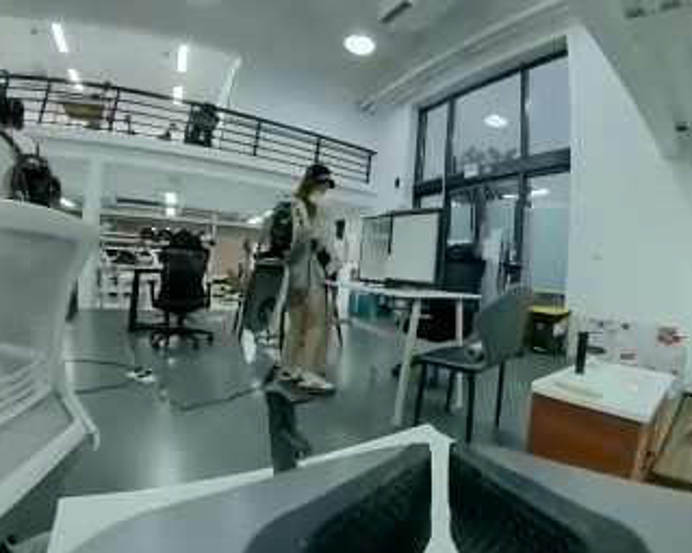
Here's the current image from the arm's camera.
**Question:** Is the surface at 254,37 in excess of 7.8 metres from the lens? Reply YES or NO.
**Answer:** NO

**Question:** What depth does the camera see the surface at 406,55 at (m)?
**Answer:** approx. 5.62 metres

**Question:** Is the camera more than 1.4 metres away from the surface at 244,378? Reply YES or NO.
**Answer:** YES

